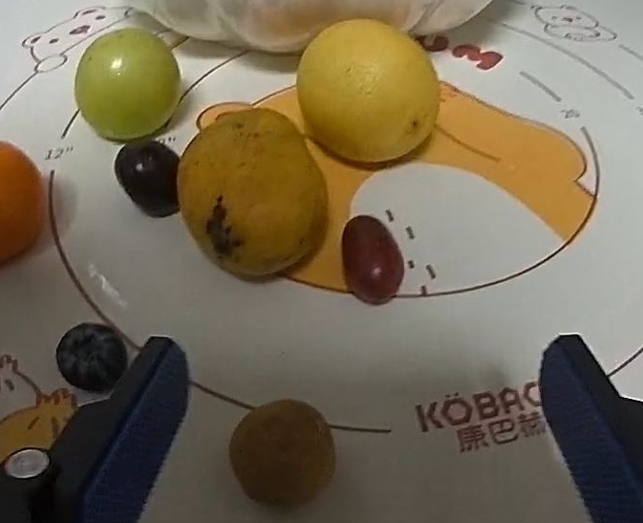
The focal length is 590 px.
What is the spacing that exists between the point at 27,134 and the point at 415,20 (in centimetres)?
19.3

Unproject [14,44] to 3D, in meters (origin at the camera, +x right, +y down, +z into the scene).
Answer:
(-0.196, -0.129, 0.318)

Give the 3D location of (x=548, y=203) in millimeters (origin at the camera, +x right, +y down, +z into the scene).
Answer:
(90, -22, 221)

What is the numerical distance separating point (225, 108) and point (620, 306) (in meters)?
0.189

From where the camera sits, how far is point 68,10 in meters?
0.352

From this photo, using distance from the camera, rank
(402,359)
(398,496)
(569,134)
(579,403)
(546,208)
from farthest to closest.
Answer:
(569,134) → (546,208) → (402,359) → (398,496) → (579,403)

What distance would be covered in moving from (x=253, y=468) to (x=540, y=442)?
0.260 ft

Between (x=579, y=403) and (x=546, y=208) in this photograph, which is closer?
(x=579, y=403)

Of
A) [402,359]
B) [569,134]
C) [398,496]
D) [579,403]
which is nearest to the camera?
[579,403]

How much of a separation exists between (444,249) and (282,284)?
2.30 inches

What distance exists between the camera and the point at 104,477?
0.252 ft

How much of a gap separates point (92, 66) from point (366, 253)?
141 mm

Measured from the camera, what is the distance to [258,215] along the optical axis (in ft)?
0.554

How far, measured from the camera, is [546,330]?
0.180m

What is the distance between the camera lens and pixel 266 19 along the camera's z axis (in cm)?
24.5

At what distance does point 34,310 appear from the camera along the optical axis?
183 millimetres

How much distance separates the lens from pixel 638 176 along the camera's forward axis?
0.771 ft

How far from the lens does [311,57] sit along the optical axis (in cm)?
21.7

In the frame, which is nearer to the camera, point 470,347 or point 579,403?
point 579,403

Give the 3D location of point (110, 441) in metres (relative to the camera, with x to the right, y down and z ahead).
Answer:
(-0.032, 0.028, 0.082)

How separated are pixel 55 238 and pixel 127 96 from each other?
0.065 metres

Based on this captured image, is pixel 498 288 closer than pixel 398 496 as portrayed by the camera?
No

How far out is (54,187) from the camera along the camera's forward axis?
22.6 cm
